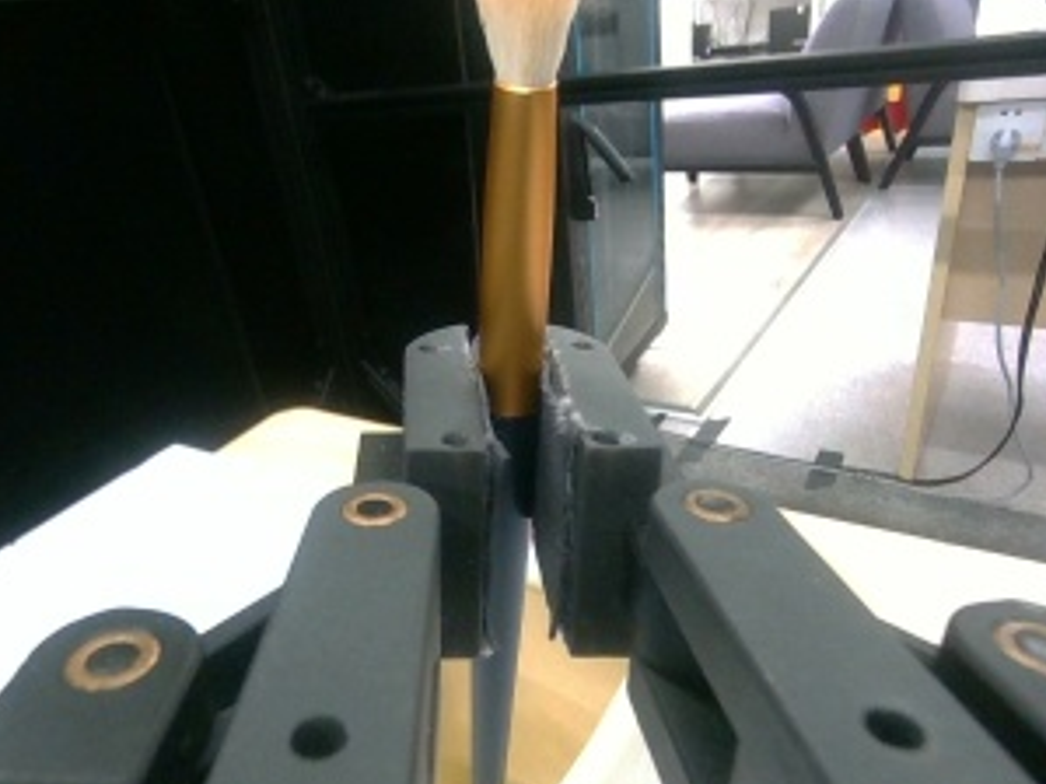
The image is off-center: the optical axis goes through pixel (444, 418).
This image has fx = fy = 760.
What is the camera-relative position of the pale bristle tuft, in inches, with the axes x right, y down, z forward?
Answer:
(0.3, -1.8, 3.6)
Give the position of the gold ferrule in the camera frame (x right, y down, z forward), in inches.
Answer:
(0.4, -1.5, 3.7)
